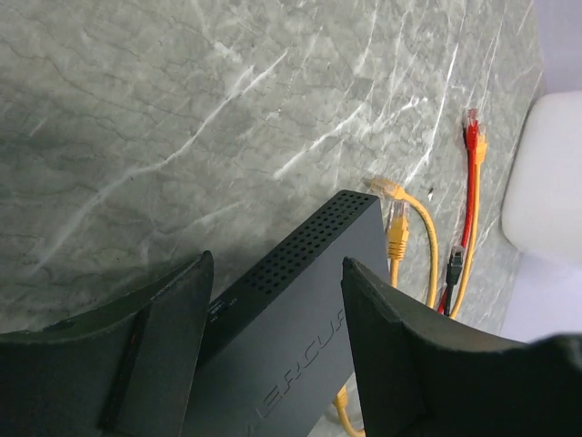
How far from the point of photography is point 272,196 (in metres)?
0.174

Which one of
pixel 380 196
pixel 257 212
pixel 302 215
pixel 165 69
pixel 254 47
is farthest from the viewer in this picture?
pixel 380 196

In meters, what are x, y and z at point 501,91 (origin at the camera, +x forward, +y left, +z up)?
(0.407, -0.245, 0.149)

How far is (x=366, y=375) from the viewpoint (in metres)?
0.106

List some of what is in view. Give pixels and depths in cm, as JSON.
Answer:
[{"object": "switch", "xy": [300, 309], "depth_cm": 16.7}]

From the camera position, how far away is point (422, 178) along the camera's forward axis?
0.298 metres

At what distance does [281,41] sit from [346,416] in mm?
251

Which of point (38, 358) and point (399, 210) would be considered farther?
point (399, 210)

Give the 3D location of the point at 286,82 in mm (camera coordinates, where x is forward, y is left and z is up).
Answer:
(165, 1, 64)

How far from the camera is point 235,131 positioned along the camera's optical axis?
15.1 centimetres

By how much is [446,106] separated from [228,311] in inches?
10.29

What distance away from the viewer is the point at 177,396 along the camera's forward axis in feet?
0.356

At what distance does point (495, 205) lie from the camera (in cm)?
49.5

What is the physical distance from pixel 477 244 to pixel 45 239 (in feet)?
1.596

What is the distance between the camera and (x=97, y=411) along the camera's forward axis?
2.63 inches

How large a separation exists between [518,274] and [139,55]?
34.65 inches

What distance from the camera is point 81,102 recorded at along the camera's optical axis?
10.7cm

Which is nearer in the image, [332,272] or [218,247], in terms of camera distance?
[218,247]
